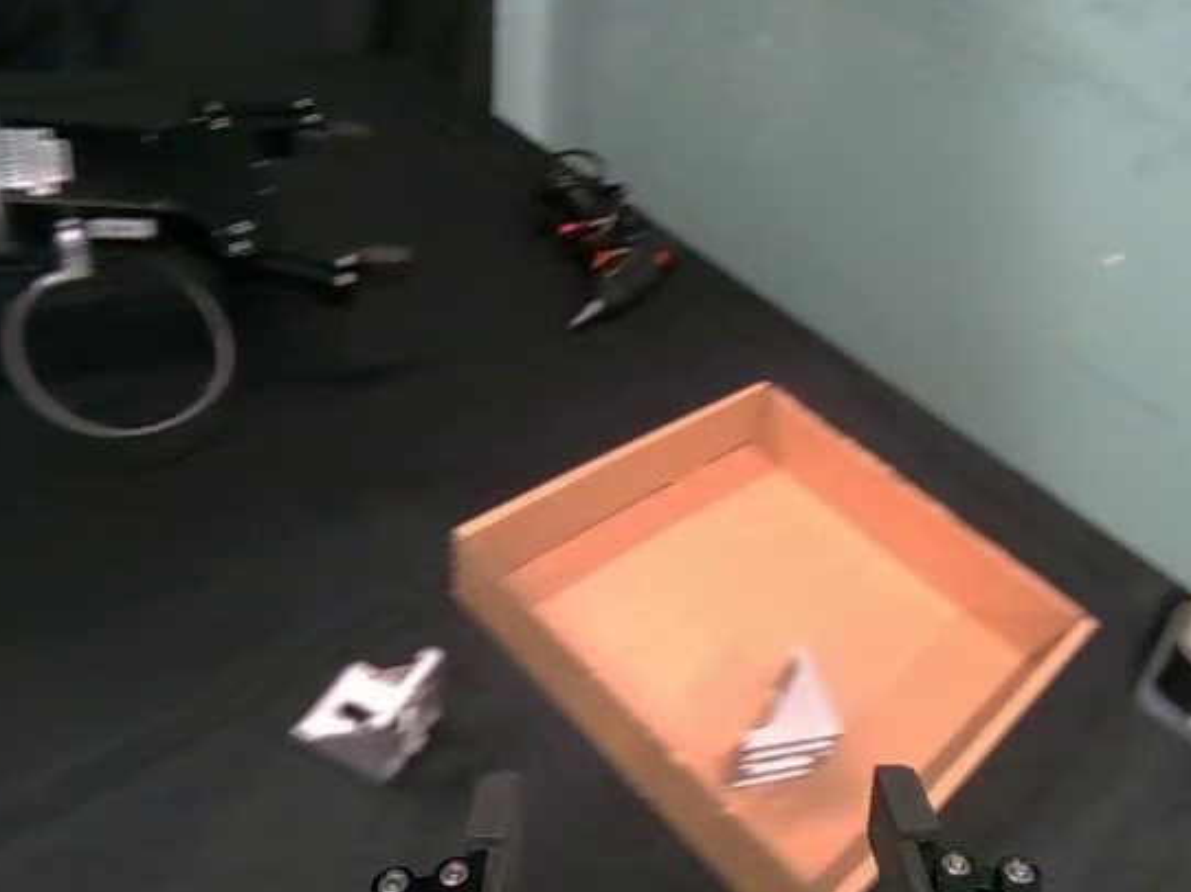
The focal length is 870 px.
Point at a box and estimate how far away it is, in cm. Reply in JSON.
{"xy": [655, 583], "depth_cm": 40.1}
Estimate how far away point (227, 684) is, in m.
0.325
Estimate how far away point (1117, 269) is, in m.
0.692
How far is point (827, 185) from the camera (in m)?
0.865
